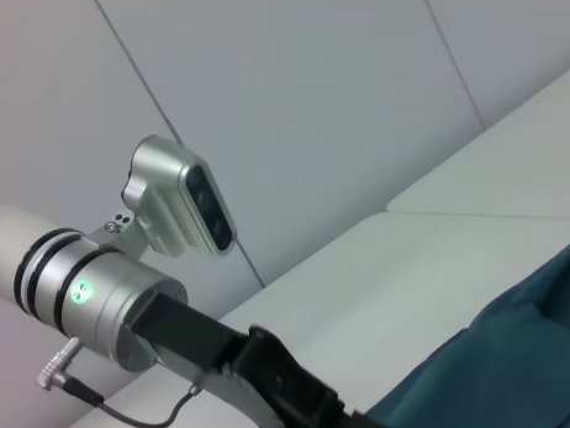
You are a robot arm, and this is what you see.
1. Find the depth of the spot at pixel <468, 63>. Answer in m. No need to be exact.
Around 1.03 m.
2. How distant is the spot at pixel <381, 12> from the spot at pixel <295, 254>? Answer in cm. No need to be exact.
Around 33 cm.
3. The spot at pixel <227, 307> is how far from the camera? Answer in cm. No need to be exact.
Around 93 cm.
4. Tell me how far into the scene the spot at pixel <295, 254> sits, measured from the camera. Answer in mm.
Around 958 mm.
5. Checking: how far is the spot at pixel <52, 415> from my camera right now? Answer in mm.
Around 844 mm.
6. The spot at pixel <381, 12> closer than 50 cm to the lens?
Nope.
